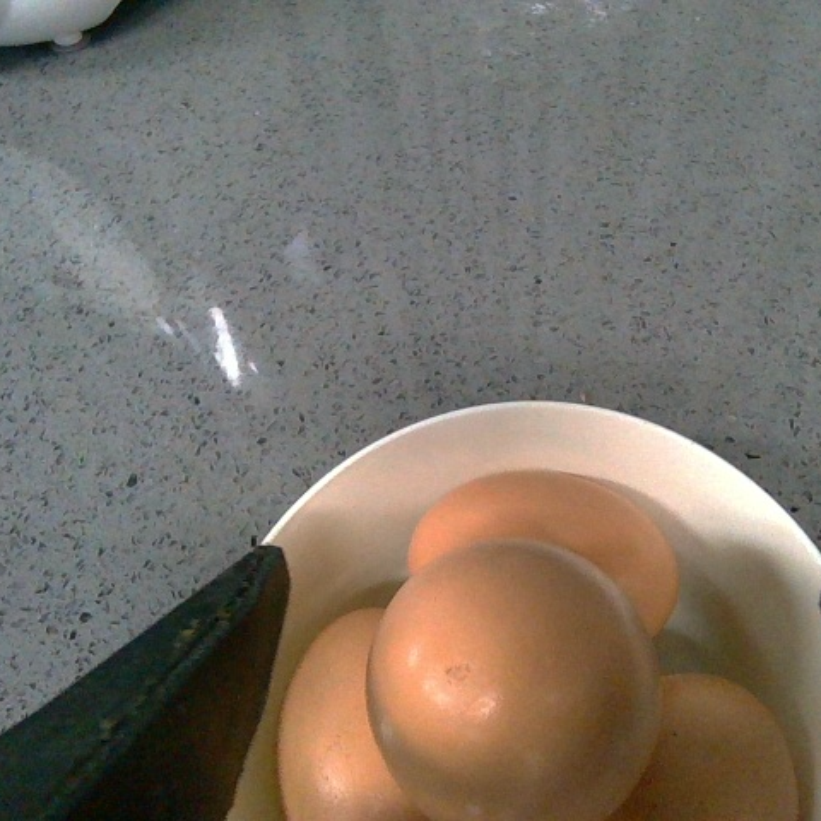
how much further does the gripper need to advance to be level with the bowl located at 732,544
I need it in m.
0.028 meters

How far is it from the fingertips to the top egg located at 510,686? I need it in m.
0.021 meters

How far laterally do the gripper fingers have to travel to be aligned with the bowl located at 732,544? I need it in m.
right 0.040 meters

